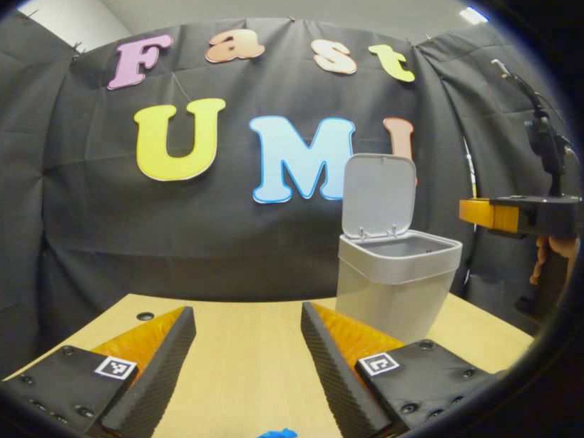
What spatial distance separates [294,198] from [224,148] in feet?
1.026

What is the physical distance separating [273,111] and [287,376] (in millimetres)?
917

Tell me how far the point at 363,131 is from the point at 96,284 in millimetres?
1335

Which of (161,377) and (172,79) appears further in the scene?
(172,79)

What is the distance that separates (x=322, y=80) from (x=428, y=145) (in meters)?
0.588

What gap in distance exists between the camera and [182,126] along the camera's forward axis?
27.53 inches

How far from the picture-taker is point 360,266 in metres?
0.422

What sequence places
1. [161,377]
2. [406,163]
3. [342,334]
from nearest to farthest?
[161,377]
[342,334]
[406,163]

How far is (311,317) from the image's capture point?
0.133 m

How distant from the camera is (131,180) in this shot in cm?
66.9

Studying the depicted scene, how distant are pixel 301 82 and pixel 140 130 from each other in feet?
2.212

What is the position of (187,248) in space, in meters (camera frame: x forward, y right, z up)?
(0.732, -0.363, -0.122)

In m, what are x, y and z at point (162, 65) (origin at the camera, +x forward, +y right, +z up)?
(0.651, -0.510, 0.766)

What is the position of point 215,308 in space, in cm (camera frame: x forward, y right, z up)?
(70.2, -24.8, -35.6)

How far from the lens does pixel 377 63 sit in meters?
0.818

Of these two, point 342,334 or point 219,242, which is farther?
point 219,242

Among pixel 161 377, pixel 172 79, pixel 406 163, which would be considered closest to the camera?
pixel 161 377

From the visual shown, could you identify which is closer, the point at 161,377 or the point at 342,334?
the point at 161,377

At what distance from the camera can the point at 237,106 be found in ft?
2.394

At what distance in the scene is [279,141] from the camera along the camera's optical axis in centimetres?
75.6

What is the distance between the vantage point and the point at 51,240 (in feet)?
1.945

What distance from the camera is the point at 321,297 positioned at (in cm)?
84.3

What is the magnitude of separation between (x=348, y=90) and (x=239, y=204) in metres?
0.706
